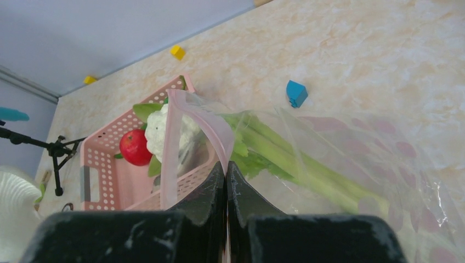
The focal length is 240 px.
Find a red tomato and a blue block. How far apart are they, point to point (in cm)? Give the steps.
Red tomato: pixel (136, 154), depth ≈ 47.1 cm
Blue block: pixel (296, 90), depth ≈ 40.2 cm
Gap across the image ≈ 32.1 cm
Depth gap = 47.1 - 40.2 = 6.9 cm
Total distance = √(gap across the image² + depth gap²) = √(32.1² + 6.9²) = 32.8 cm
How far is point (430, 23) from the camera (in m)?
0.379
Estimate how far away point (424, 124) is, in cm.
33.0
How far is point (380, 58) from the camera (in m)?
0.392
